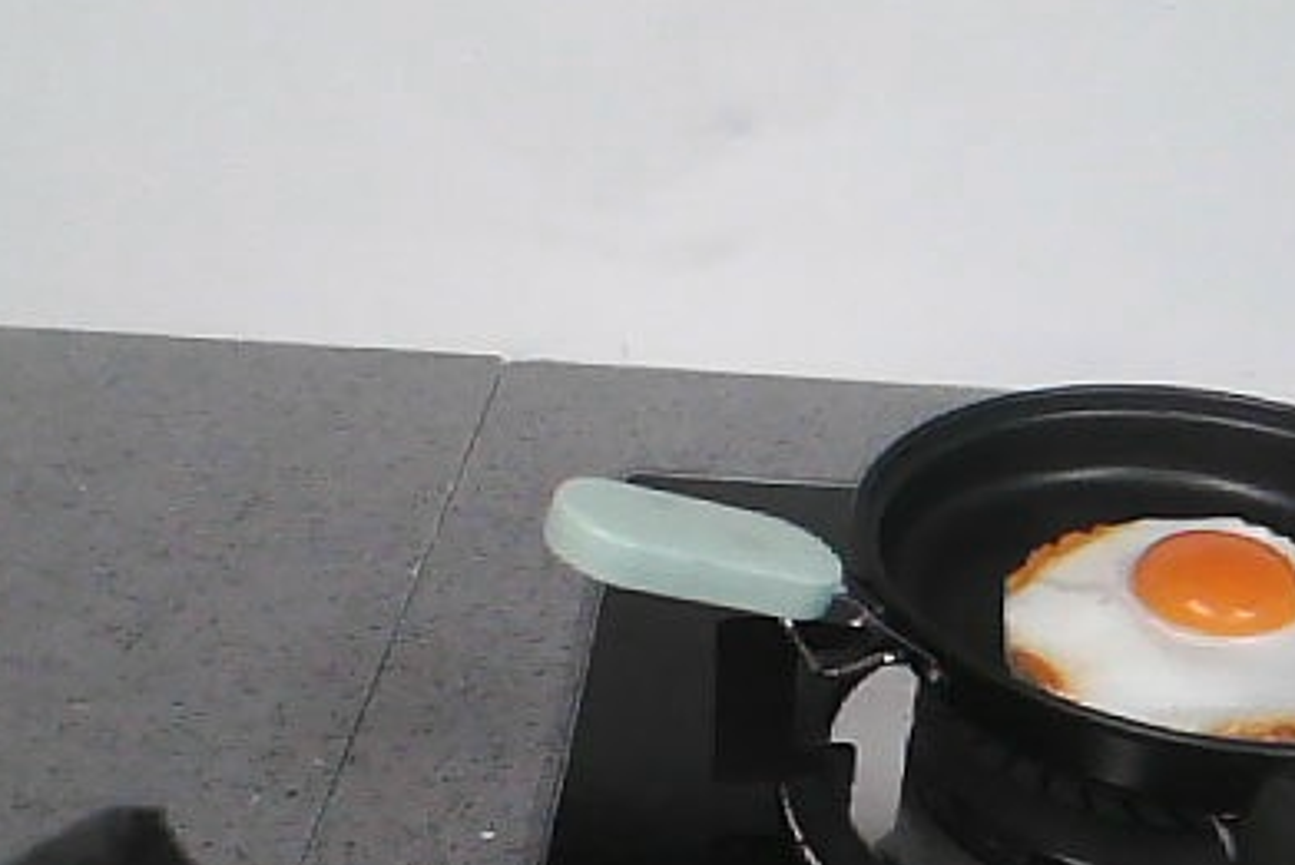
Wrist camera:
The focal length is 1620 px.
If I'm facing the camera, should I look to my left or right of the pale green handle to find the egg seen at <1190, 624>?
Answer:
Left.
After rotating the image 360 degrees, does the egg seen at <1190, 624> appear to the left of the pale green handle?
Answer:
No.
